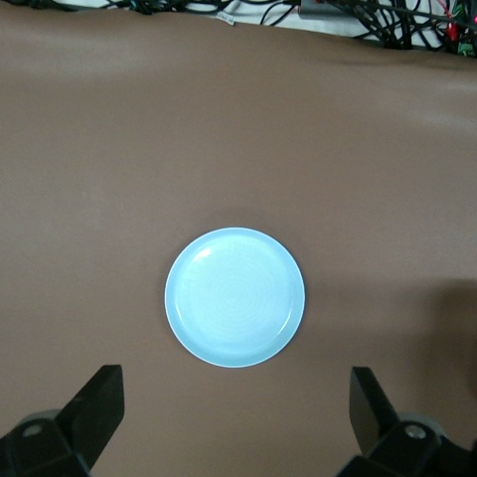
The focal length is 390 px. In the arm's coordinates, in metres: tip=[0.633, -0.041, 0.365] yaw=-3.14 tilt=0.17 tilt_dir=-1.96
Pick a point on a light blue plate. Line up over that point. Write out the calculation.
Light blue plate: at (234, 292)
Going straight down, the gripper lands at: (236, 308)
Offset right in the image ≈ -0.003 m
Offset up in the image ≈ 0.021 m
Image right, in the arm's axes = (cos(yaw), sin(yaw)) = (cos(-3.14), sin(-3.14)) = (-1.000, -0.002)
Image up, in the arm's axes = (-sin(yaw), cos(yaw)) = (0.002, -1.000)
Move = offset right × image right + offset up × image up = -0.003 × (-1.000, -0.002) + 0.021 × (0.002, -1.000) = (0.003, -0.021) m
New position = tip + move = (0.633, -0.041) + (0.003, -0.021) = (0.636, -0.062) m
Length of the move = √(0.003² + (-0.021)²) = 0.021 m
Lined up already (within 0.02 m)? 0.021 ≥ 0.02, so no
